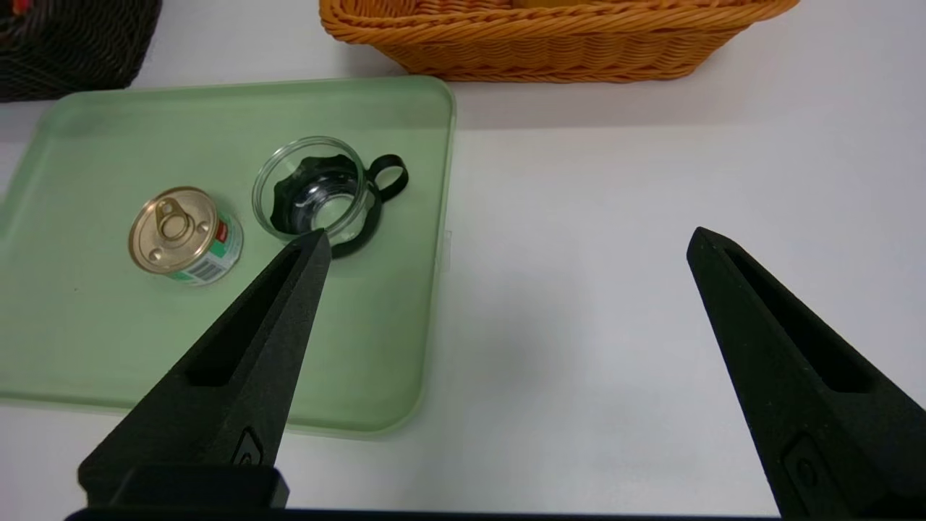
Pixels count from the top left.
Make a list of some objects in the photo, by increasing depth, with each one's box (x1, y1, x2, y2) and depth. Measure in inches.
- orange wicker basket: [320, 0, 799, 82]; 11.7 in
- small tin can: [129, 187, 243, 286]; 12.6 in
- clear glass cup: [252, 136, 368, 245]; 13.1 in
- green tray: [0, 77, 455, 435]; 13.6 in
- black wicker basket: [0, 0, 161, 102]; 14.2 in

